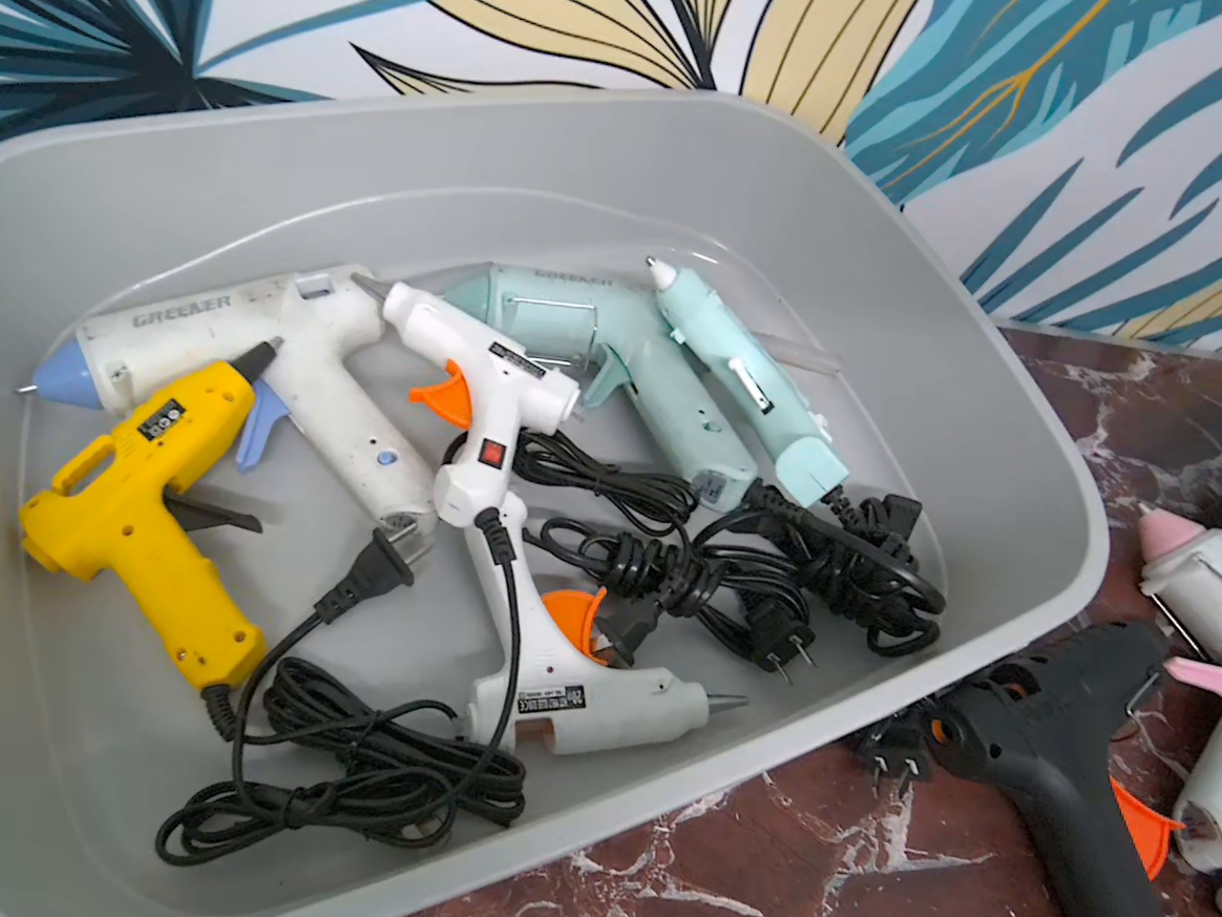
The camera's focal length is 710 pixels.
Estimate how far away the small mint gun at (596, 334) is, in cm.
36.4
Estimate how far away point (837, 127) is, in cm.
42.5
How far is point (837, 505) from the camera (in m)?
0.323
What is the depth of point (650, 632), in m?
0.337
